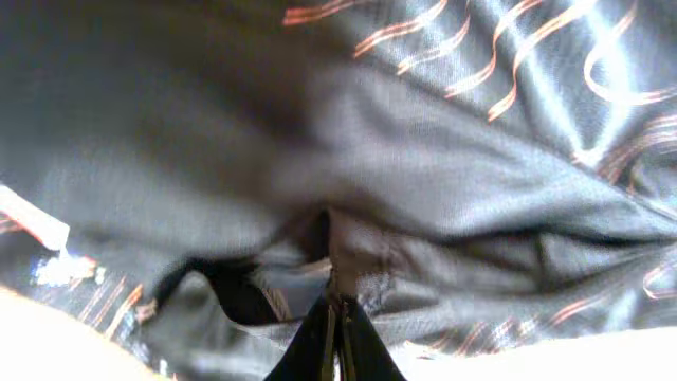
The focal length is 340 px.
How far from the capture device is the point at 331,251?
0.123 metres

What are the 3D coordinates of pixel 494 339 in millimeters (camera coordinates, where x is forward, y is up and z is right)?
(189, -82, 86)

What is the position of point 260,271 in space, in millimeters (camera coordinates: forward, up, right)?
(128, -30, -30)

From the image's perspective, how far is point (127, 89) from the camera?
0.262ft

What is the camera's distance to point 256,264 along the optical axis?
0.126m

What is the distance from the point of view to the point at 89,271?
0.410 ft

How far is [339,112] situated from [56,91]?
6.6cm

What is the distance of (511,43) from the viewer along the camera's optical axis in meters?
0.084

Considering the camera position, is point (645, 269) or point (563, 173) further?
point (645, 269)

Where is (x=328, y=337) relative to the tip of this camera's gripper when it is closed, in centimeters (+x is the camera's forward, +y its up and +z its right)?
(-2.1, 0.2, -0.2)

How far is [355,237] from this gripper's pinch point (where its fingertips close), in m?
0.034

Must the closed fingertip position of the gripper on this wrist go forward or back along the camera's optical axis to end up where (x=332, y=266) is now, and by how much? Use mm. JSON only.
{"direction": "forward", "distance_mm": 30}

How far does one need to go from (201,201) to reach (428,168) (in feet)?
0.232

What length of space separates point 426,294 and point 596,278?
87 mm

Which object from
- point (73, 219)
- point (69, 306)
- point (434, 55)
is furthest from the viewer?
point (69, 306)

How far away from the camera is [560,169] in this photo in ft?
0.345

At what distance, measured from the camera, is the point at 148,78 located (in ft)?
0.259

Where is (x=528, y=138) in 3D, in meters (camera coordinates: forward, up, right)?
(0.100, 0.016, 0.055)

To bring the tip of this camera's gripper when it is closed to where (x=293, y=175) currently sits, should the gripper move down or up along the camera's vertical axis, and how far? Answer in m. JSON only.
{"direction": "up", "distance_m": 0.039}

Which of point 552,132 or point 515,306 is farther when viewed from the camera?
point 515,306

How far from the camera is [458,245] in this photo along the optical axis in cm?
13.6

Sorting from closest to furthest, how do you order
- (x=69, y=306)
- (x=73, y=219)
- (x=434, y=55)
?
(x=434, y=55), (x=73, y=219), (x=69, y=306)

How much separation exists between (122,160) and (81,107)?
17 millimetres

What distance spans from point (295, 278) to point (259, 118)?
0.210 ft

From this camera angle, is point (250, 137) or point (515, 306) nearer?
point (250, 137)

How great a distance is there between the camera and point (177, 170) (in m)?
0.098

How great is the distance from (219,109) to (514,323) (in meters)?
0.179
